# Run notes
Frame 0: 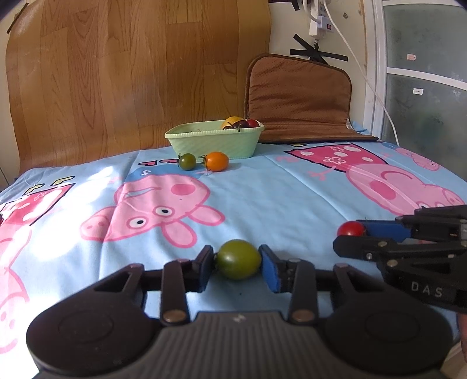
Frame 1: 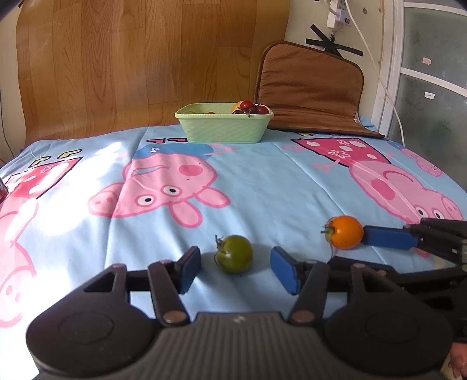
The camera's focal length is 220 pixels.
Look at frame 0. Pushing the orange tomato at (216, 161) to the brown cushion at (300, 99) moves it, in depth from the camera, farther
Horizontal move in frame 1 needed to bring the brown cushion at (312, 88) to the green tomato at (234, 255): left.
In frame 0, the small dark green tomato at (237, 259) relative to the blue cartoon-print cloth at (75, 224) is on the right.
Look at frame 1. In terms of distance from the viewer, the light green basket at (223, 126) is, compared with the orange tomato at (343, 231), farther.
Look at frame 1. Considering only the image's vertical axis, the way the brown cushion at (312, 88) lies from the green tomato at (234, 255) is up.
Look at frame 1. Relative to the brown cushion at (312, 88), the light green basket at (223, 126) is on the left in the image.
